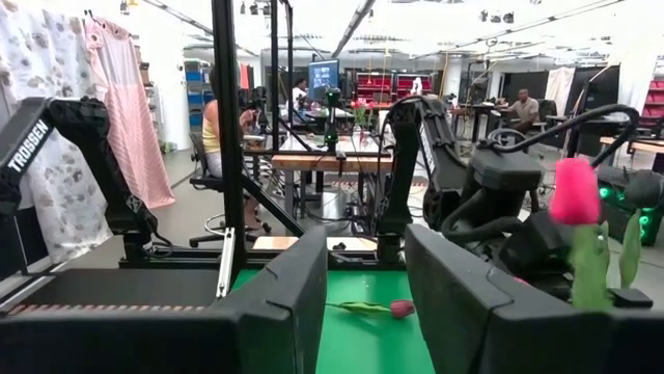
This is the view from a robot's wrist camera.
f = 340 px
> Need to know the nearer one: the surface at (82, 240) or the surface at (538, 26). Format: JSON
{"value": "surface at (82, 240)"}
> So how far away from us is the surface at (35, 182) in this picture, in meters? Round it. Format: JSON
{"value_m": 2.3}
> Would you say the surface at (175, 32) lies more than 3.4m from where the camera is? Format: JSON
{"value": true}
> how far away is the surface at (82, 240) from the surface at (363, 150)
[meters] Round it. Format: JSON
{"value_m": 2.4}
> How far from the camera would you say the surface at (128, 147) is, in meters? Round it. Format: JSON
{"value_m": 3.0}
